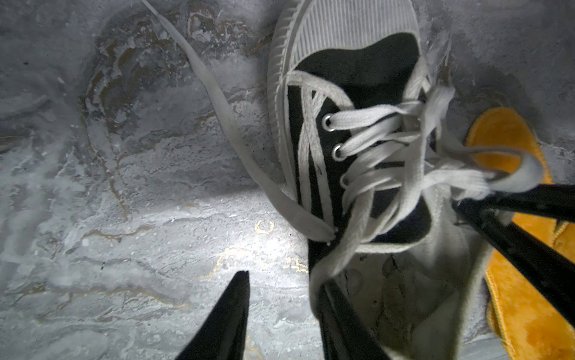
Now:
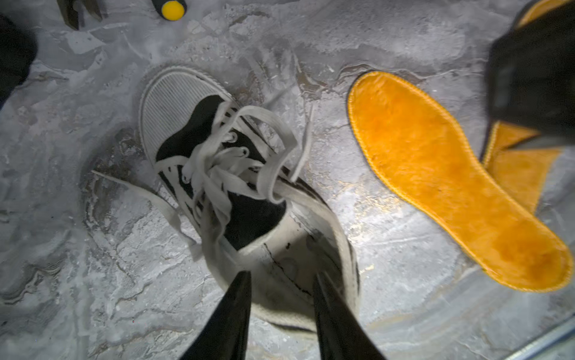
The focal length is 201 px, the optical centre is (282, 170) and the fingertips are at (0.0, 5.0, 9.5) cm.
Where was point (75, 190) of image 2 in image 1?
[87, 43]
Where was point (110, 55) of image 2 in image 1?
out of view
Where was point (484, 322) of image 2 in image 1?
out of view
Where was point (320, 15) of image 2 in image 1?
[493, 15]
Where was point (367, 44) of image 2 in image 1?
[515, 77]
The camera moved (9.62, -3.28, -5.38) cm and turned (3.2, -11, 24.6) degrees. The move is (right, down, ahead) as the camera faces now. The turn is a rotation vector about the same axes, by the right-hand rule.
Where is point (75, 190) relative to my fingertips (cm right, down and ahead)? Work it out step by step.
In image 1: (87, 43)
Lens distortion: small
With the camera's turn undone = (87, 43) rotated by (-3.2, 11, -24.6) degrees = (128, 144)
Shift in x = 128 - 75 = 53 px
Pixels from centre = 128 - 282 = -154 px
Depth = (focal length * move right - pixels from centre * move ahead) / shift = (201 * 9.62 - (-154) * (-5.38)) / 53 = (1933.62 - 828.52) / 53 = 1105.1 / 53 = 20.9 cm
Right of the camera = (x - centre x) * depth / focal length = (75 - 282) * 20.9 / 201 = -21.5 cm
Down from the camera = (y - centre y) * depth / focal length = (190 - 170) * 20.9 / 201 = 2.1 cm
Offset = (right, down, depth) - fingertips = (-21.5, 2.1, 20.9) - (0.0, 5.0, 9.5) = (-21.5, -2.9, 11.4) cm
Between the fingers? no
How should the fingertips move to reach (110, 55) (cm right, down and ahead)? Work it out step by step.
In image 1: out of view, so can't triangulate
Estimated depth ~ 19.2 cm
Right of the camera ~ -16.5 cm
Down from the camera ~ -10.3 cm
Offset = (right, down, depth) - fingertips = (-16.5, -10.3, 19.2) - (0.0, 5.0, 9.5) = (-16.5, -15.3, 9.7) cm
Between the fingers? no
